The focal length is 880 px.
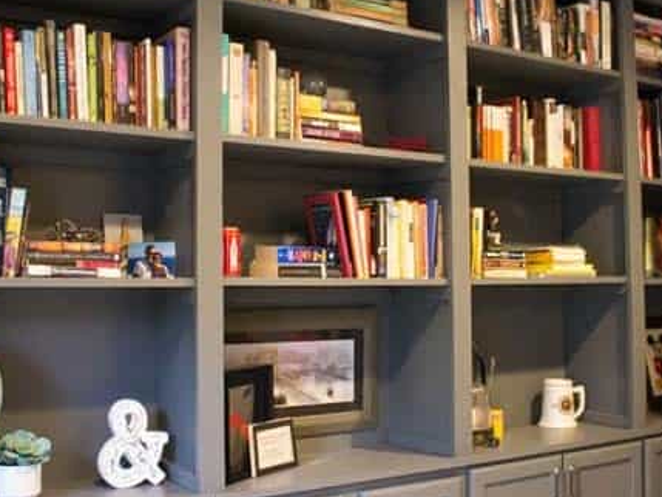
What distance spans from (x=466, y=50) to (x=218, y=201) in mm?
1058

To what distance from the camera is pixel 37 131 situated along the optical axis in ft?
7.35

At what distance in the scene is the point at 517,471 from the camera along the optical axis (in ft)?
9.44

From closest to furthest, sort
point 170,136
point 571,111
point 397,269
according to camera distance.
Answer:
point 170,136
point 397,269
point 571,111

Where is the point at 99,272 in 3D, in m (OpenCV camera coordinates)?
(-0.60, 0.06, 2.26)

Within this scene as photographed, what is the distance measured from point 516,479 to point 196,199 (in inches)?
55.7

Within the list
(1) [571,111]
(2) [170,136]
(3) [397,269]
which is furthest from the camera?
(1) [571,111]

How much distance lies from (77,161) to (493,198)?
1632 mm

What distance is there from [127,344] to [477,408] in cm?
120

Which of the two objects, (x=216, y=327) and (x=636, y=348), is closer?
(x=216, y=327)

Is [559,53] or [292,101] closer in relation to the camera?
[292,101]

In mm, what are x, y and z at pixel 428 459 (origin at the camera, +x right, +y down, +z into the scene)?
(306, 663, 2760)

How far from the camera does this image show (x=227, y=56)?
243 centimetres

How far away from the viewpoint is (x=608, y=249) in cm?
341

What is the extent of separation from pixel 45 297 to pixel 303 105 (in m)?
0.93

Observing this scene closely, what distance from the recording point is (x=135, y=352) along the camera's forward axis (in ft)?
8.40

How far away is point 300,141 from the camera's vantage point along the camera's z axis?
2.56 m

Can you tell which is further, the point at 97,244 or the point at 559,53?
the point at 559,53

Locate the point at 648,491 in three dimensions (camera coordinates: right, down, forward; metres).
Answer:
(1.17, 0.90, 3.24)

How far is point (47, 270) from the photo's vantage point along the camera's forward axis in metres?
2.19

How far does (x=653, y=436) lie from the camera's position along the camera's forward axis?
3.30 m

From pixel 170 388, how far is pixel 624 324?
1805 mm

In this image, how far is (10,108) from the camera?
2.16 metres
